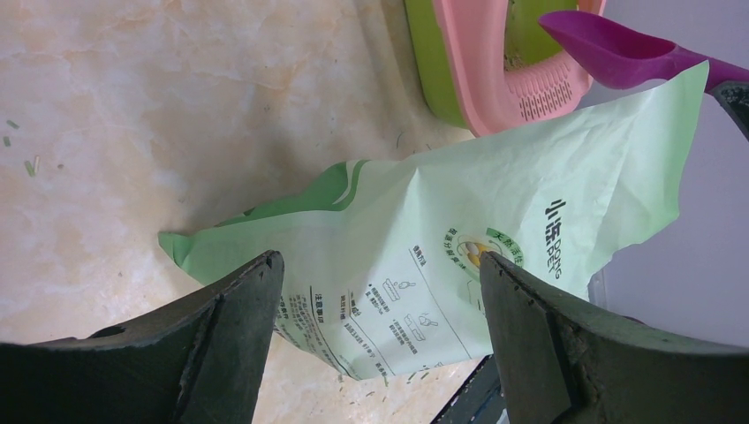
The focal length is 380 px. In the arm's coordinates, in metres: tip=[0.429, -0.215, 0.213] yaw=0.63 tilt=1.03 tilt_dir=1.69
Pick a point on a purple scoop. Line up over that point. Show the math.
Purple scoop: pixel (625, 56)
Spot straight below the gripper: (255, 236)
Gap right in the image ≈ 0.294 m
Gap up in the image ≈ 0.153 m
Image right, in the arm's axes = (cos(yaw), sin(yaw)) = (cos(0.63), sin(0.63)) = (0.808, 0.589)
Image up, in the arm's axes = (-sin(yaw), cos(yaw)) = (-0.589, 0.808)
Move = gap right × image right + gap up × image up = 0.294 × (0.808, 0.589) + 0.153 × (-0.589, 0.808) = (0.147, 0.297) m
Goal = tip + move = (0.429, -0.215) + (0.147, 0.297) = (0.576, 0.082) m
Distance to move = √(0.147² + 0.297²) = 0.331 m
Lined up before the move (within 0.02 m)? 0.331 ≥ 0.02, so no
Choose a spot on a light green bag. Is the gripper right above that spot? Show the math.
Light green bag: pixel (552, 192)
Spot straight below the gripper: (255, 236)
Gap right in the image ≈ 0.097 m
Gap up in the image ≈ 0.028 m
Image right, in the arm's axes = (cos(yaw), sin(yaw)) = (cos(0.63), sin(0.63)) = (0.808, 0.589)
Image up, in the arm's axes = (-sin(yaw), cos(yaw)) = (-0.589, 0.808)
Move = gap right × image right + gap up × image up = 0.097 × (0.808, 0.589) + 0.028 × (-0.589, 0.808) = (0.062, 0.080) m
Goal = tip + move = (0.429, -0.215) + (0.062, 0.080) = (0.491, -0.135) m
Distance to move = √(0.062² + 0.080²) = 0.101 m
Lined up (within 0.02 m)? 0.101 ≥ 0.02, so no
